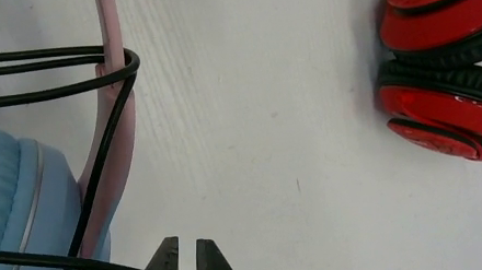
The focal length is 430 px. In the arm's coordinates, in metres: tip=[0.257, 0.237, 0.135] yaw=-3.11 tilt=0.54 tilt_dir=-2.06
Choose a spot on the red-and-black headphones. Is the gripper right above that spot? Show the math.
Red-and-black headphones: at (459, 10)
Where the gripper would land: (120, 131)
Error right in the picture ≈ 0.181 m
Error up in the picture ≈ 0.072 m
Picture right, in the arm's axes = (cos(yaw), sin(yaw)) = (cos(-3.11), sin(-3.11)) = (-1.000, -0.032)
Picture up, in the arm's axes = (-sin(yaw), cos(yaw)) = (0.032, -1.000)
Move = error right * picture right + error up * picture up = 0.181 * (-1.000, -0.032) + 0.072 * (0.032, -1.000) = (-0.179, -0.078) m
Target = tip + move = (0.257, 0.237) + (-0.179, -0.078) = (0.078, 0.159) m
Distance to move = sqrt((-0.179)^2 + (-0.078)^2) = 0.195 m
Lined up (within 0.02 m)? 0.195 >= 0.02, so no
